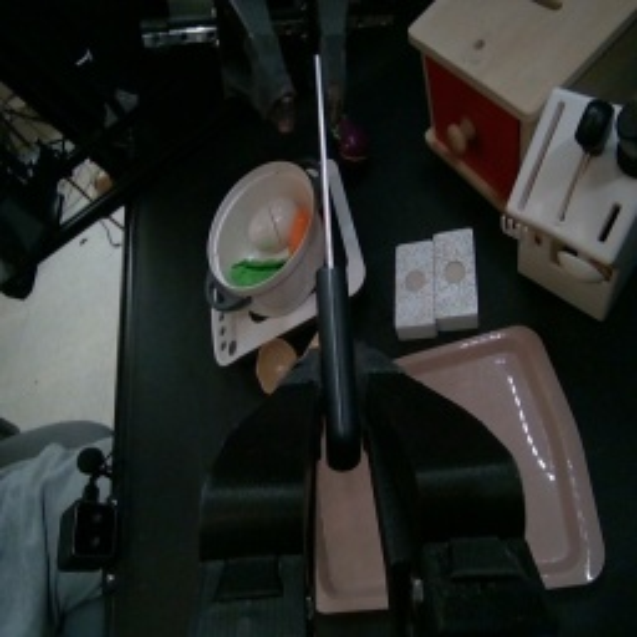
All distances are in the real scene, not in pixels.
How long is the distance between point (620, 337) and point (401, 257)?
197mm

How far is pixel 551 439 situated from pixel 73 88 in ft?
2.928

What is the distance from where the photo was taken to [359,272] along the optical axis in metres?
0.408

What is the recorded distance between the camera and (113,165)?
785 millimetres

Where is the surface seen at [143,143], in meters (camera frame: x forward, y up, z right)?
(0.743, 0.249, -0.340)

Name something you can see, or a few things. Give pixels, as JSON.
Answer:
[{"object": "blade", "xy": [324, 170]}]

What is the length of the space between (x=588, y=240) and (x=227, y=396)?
35.6 cm

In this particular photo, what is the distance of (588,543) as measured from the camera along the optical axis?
0.277 m

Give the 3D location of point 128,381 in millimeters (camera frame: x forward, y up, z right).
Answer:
(512, -65, -253)

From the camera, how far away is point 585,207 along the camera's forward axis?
0.855ft

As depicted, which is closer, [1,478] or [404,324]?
[404,324]

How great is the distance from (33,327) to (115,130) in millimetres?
1331

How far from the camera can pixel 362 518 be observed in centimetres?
34.1

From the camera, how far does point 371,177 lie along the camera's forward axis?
498 mm

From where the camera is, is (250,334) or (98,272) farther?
(98,272)

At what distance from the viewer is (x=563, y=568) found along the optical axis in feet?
0.907

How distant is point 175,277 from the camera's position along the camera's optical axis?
22.12 inches

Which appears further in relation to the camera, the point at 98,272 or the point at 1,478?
the point at 98,272
